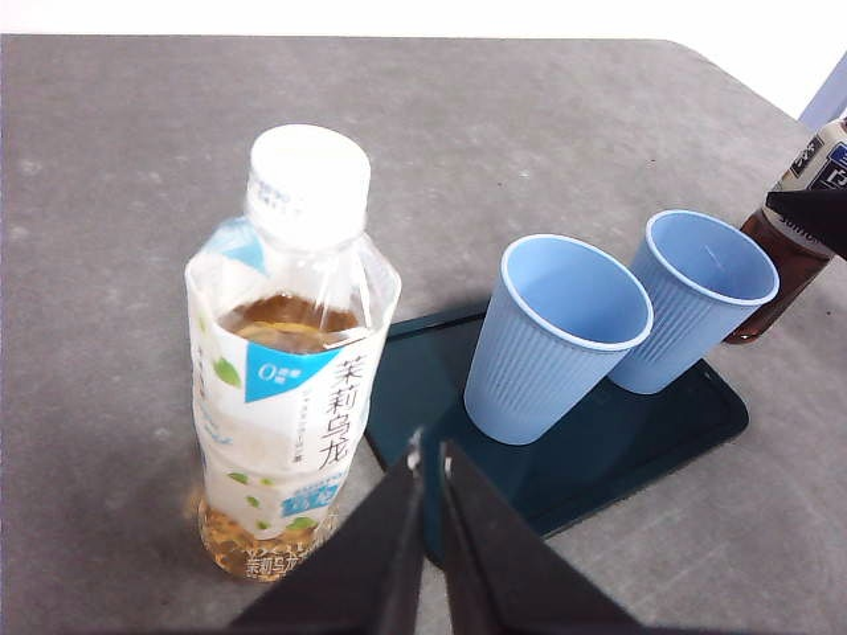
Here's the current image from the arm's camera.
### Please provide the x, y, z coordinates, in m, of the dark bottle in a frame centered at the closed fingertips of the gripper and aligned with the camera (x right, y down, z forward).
(0.244, -0.073, 0.283)

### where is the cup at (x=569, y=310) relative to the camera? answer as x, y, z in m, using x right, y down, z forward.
(0.081, -0.005, 0.359)

